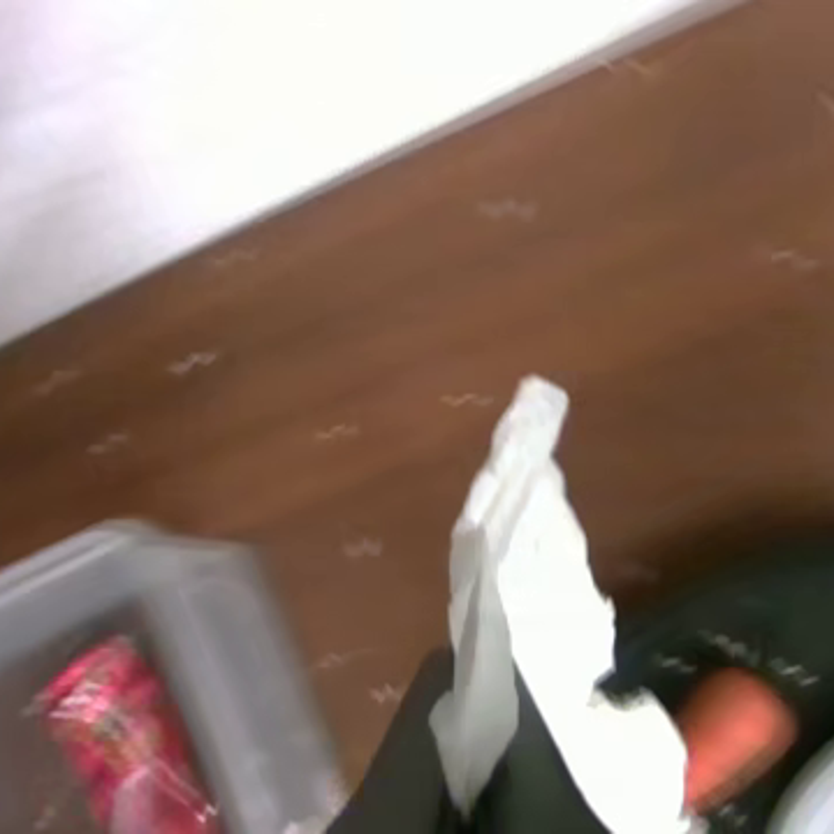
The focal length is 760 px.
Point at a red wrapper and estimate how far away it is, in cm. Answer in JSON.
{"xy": [112, 719], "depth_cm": 36.6}
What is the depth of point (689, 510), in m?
0.34
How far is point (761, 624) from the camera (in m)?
0.32
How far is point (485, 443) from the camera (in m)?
0.36
